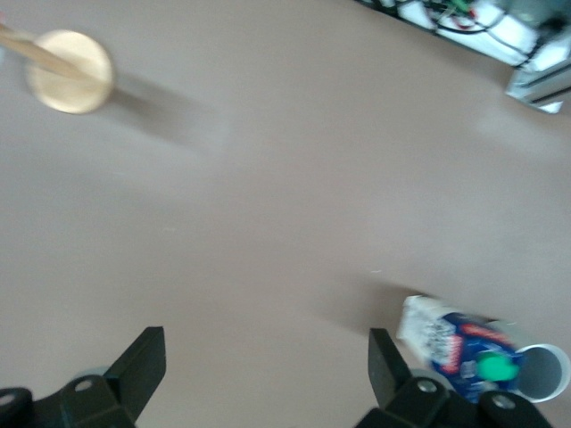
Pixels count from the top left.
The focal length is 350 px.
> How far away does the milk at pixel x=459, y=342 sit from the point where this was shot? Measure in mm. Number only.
398
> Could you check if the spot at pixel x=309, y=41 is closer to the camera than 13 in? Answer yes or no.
No.
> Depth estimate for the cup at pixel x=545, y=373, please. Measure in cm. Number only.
49.5
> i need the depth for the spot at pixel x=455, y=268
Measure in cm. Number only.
55.7
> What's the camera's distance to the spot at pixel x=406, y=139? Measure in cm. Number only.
54.4
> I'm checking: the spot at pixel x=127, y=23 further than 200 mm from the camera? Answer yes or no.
Yes.
